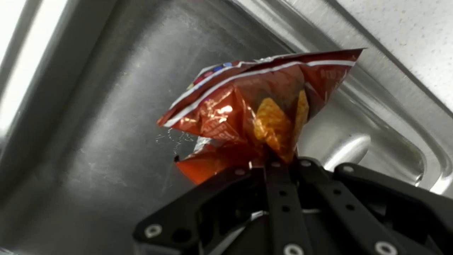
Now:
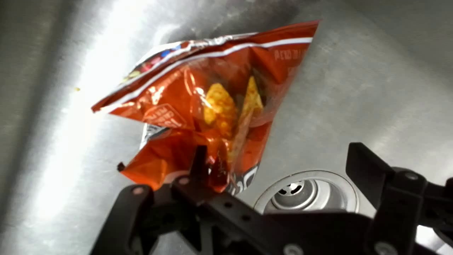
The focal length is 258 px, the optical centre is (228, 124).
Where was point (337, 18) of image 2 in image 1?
[266, 51]
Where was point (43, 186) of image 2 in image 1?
[96, 127]
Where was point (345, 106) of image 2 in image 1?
hidden
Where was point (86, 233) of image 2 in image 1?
[114, 161]
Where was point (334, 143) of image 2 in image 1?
hidden
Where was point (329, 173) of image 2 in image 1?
hidden
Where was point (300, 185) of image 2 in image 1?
hidden
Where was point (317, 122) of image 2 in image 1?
hidden
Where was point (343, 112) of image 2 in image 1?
hidden
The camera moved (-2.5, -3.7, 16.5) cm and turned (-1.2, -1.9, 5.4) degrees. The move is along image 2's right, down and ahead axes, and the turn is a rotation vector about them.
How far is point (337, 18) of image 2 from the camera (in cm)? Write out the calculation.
Match in image 1: (266, 51)
Lens distortion: small
Without the rotation = (266, 51) rotated by (1.2, 1.9, -5.4) degrees = (268, 41)
Parallax in x = 268 − 337 = -69 px
Pixels from centre = 268 − 228 = 40 px
Depth = (focal length × move right − pixels from centre × move ahead) ÷ parallax = (258 × (-2.5) − 40 × 16.5) ÷ (-69) = (-645 − 660) ÷ (-69) = -1305 ÷ (-69) = 18.9 cm
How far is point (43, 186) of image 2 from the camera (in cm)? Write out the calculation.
Match in image 1: (96, 127)
Lens distortion: small
Without the rotation = (96, 127) rotated by (1.2, 1.9, -5.4) degrees = (107, 133)
Parallax in x = 107 − 43 = 64 px
Pixels from centre = 107 − 228 = -121 px
Depth = (focal length × move right − pixels from centre × move ahead) ÷ parallax = (258 × (-2.5) − (-121) × 16.5) ÷ 64 = (-645 − (-1996.5)) ÷ 64 = 1351.5 ÷ 64 = 21.1 cm
